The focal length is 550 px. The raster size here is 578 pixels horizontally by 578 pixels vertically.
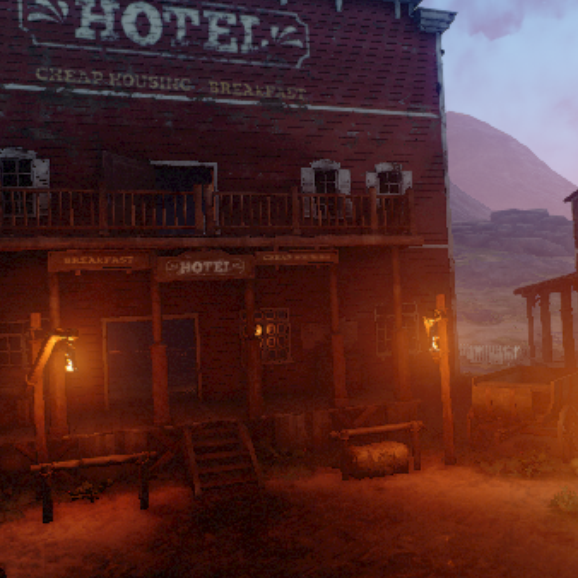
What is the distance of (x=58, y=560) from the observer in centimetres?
726

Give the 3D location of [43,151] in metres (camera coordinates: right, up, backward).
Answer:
(-6.04, 3.37, -13.54)

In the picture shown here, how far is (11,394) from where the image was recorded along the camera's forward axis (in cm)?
1203

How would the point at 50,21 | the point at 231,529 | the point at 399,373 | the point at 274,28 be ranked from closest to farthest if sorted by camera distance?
the point at 231,529, the point at 399,373, the point at 50,21, the point at 274,28

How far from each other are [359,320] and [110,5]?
10.7m

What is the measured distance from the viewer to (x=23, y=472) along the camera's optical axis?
10.6 m

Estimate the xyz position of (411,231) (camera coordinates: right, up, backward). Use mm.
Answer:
(2857, 1322, -12821)

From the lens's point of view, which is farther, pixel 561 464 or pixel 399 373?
pixel 399 373

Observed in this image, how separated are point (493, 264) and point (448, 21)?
1606 inches

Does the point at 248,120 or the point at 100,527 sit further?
the point at 248,120

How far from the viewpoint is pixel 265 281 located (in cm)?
1501

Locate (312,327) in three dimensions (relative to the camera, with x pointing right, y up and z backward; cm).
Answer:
(65, -109, -1528)

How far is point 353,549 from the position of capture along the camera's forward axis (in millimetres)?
7137

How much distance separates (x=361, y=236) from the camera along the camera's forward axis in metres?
12.3

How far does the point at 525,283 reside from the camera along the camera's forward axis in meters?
51.6

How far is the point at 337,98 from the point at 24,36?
8291mm

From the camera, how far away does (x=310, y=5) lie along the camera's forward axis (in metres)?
15.9

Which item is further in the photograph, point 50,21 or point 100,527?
point 50,21

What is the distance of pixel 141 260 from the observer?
1092 cm

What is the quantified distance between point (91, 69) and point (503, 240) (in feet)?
180

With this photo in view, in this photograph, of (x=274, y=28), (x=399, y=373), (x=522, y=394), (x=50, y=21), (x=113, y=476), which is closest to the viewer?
(x=522, y=394)

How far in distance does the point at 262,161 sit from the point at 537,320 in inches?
1203

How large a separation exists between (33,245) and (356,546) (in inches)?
306
